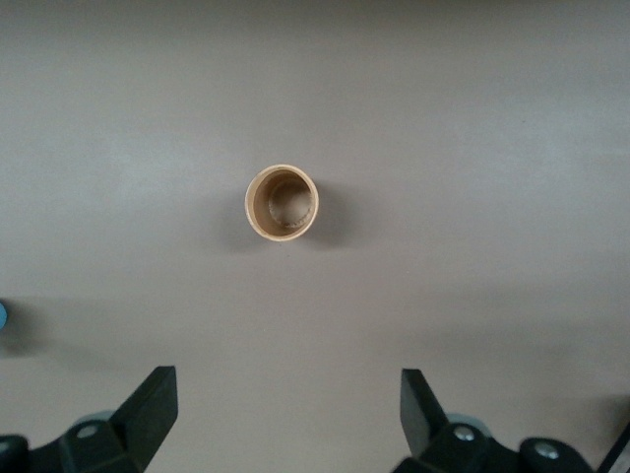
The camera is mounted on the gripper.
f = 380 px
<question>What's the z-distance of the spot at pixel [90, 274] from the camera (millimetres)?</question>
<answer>Estimated at 553 millimetres.</answer>
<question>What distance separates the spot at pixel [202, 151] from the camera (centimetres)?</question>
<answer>Depth: 53.5 centimetres.</answer>
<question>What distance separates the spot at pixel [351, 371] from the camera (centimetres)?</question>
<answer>That's 55.3 centimetres.</answer>
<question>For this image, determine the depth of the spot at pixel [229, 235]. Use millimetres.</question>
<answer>543 millimetres or so.</answer>
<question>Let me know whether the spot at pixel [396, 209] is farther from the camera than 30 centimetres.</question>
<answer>Yep</answer>
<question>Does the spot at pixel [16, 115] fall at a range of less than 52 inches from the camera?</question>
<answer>Yep</answer>
